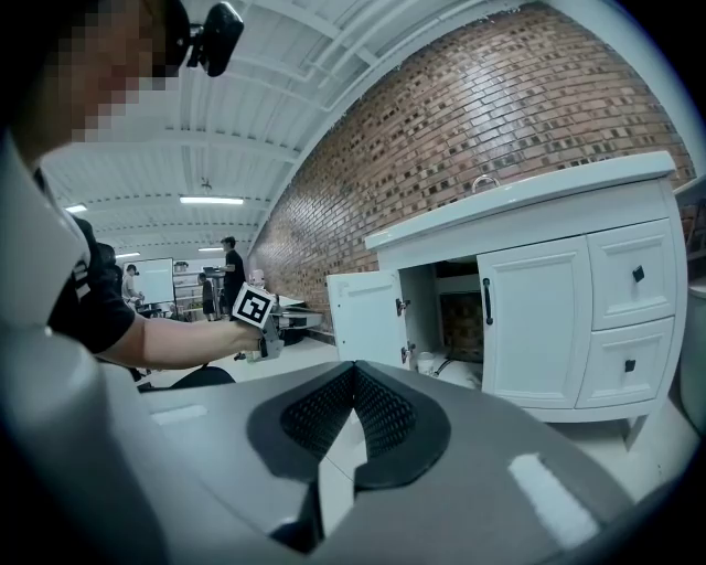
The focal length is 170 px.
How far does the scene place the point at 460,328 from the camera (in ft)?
2.649

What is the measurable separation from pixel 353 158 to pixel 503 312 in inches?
60.27

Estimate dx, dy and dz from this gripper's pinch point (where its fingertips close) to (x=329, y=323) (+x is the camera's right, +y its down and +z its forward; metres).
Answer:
(-0.265, 0.411, 1.641)

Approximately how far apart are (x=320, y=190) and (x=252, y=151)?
4.103 ft

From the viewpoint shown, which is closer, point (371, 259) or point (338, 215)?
point (371, 259)

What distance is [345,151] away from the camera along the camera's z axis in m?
1.328

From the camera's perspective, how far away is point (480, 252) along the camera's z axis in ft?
1.254

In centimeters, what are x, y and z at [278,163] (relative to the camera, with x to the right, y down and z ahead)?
(-118.2, -181.9, 215.0)

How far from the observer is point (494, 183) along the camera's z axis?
593 millimetres

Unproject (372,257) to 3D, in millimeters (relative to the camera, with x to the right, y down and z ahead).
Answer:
(134, -175, 1247)

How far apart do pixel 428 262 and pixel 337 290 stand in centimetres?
30.4

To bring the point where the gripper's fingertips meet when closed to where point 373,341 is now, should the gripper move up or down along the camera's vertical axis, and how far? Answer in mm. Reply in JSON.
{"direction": "down", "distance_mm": 125}

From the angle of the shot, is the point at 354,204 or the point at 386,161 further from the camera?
the point at 354,204

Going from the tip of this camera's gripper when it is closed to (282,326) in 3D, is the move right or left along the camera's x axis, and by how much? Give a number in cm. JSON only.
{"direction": "left", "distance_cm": 14.9}

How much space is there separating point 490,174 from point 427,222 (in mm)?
596

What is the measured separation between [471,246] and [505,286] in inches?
5.47

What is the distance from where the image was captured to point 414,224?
47.9 cm

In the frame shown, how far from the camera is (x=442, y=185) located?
797 mm

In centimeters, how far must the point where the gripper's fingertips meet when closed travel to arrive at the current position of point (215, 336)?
33.3

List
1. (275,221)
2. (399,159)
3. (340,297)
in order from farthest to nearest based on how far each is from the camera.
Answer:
(275,221)
(399,159)
(340,297)

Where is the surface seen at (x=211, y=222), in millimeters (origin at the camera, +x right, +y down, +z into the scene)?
(-3492, -1425, 3203)

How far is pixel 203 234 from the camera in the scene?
3.400 metres

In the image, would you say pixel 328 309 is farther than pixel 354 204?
Yes

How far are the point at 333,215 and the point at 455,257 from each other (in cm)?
133.9

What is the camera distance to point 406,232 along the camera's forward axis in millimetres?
503

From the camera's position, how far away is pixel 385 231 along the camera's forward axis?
557 mm

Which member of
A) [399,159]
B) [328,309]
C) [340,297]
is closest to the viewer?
[340,297]
